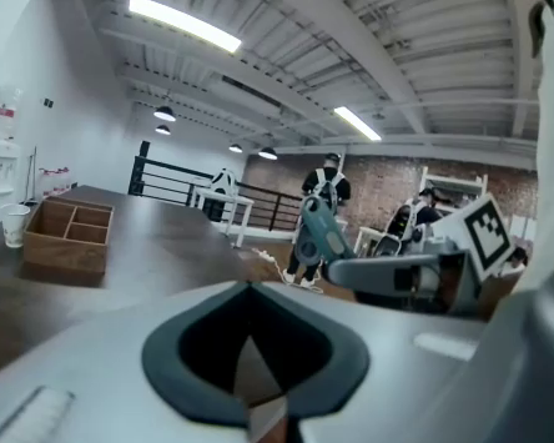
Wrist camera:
<question>How much more remote from the camera is point x=363, y=176 than point x=220, y=182 in cm? Leave out the unit.</question>
<answer>176</answer>
<question>Which is nearer to us in this shot, point x=129, y=122 or point x=310, y=185?</question>
<answer>point x=310, y=185</answer>
<question>Depth estimate for point x=278, y=81, please. (in cm) Leave out the unit.</question>
<answer>295</answer>
